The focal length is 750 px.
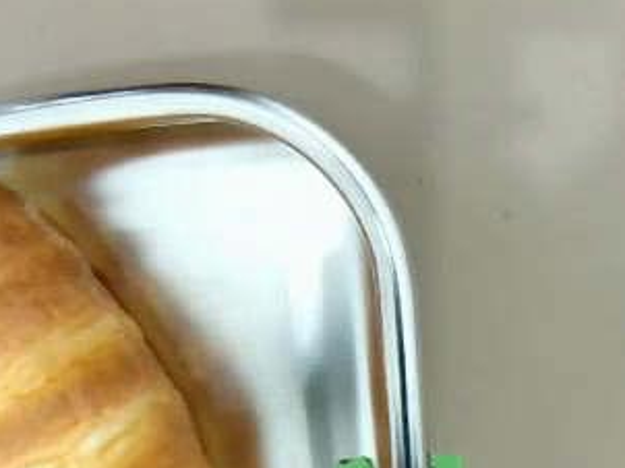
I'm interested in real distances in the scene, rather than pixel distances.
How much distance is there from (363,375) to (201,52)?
2.99 inches

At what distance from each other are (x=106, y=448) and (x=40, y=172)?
0.203ft

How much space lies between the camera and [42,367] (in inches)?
5.31

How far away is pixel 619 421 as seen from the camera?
0.505 feet

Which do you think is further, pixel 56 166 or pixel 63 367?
pixel 56 166

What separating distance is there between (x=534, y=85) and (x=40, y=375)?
110 mm

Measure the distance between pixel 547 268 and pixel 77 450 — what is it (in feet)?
0.327

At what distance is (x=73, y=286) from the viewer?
0.145 m

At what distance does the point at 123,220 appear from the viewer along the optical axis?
0.518 ft

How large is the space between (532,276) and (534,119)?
3.3 cm

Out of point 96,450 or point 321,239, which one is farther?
point 321,239

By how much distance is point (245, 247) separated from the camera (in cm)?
15.6

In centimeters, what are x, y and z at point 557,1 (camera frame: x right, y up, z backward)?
(4.7, 4.7, -13.9)

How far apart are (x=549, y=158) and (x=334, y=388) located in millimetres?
67

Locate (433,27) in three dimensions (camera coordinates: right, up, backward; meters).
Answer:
(0.023, 0.041, -0.144)

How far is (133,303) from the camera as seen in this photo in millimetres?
162

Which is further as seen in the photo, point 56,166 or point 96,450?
point 56,166

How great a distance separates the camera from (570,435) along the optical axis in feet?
0.514

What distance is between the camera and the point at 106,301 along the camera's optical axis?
0.495ft

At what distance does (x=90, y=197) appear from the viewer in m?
0.158

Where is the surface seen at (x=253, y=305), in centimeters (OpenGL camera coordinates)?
(-1.3, -1.5, -15.9)
